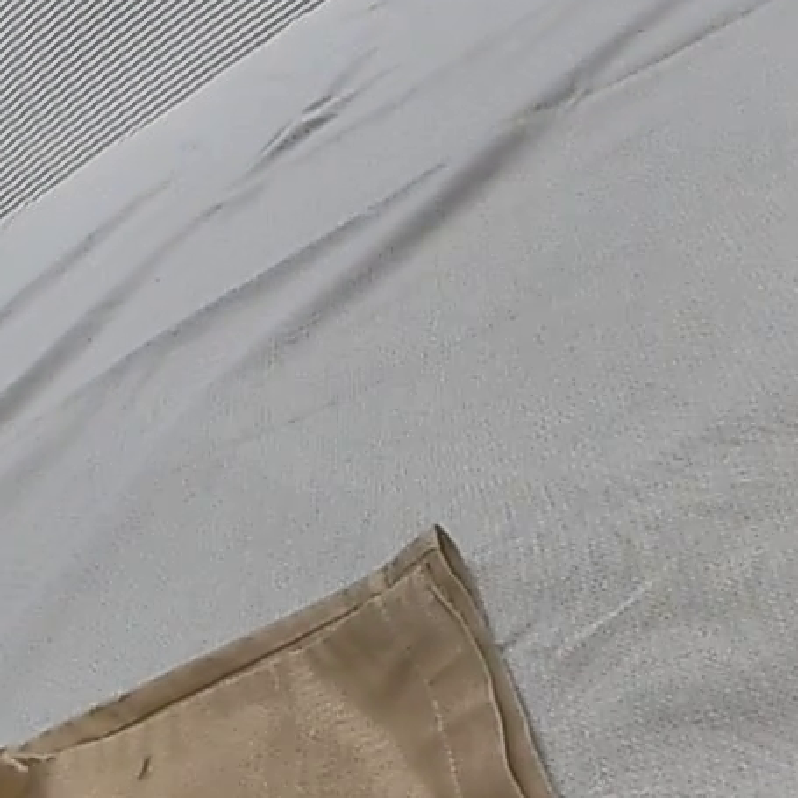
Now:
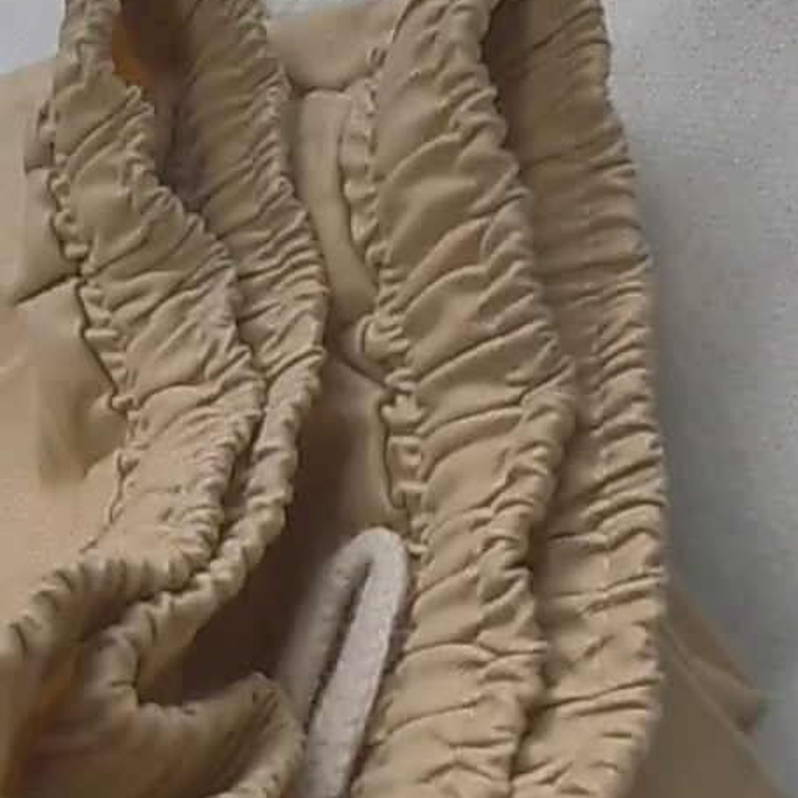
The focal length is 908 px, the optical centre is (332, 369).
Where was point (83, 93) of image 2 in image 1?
moved
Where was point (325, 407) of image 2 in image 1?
moved
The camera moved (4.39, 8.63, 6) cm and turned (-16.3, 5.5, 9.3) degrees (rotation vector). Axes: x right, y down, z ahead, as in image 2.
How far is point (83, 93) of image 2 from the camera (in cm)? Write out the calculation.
Same point in image 1: it moved, so can't triangulate
Depth: about 12.7 cm
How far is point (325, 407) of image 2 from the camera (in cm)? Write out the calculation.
Same point in image 1: it moved, so can't triangulate
Depth: about 10.2 cm
